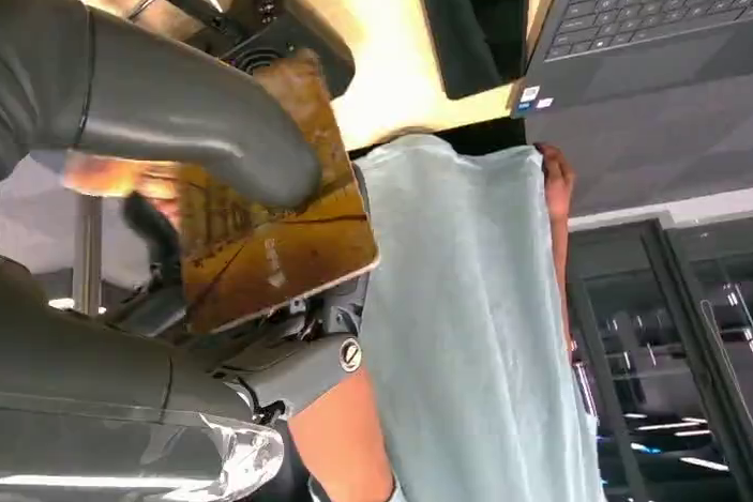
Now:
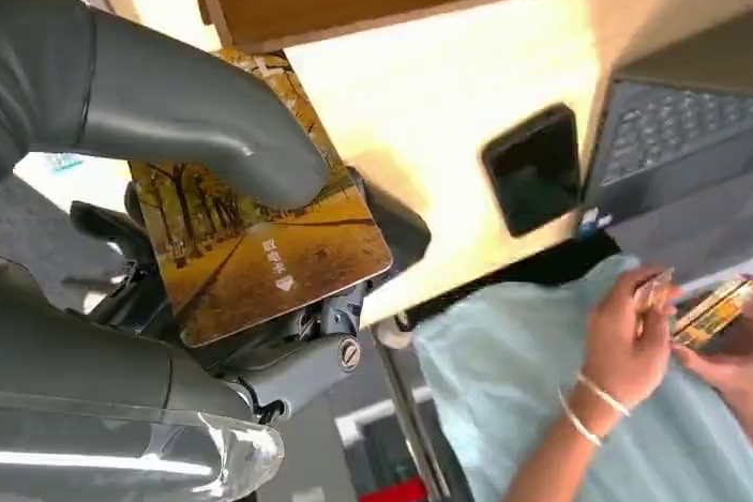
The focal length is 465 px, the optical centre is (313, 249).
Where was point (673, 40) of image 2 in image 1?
out of view
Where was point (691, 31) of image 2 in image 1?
out of view
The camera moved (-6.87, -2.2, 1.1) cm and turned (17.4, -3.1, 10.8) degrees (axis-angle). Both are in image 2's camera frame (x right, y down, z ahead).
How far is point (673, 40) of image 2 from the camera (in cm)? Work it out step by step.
Same point in image 1: out of view, so can't triangulate
Estimated depth ~ 36.5 cm
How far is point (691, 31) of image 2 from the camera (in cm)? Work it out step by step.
Same point in image 1: out of view, so can't triangulate
Estimated depth ~ 36.2 cm
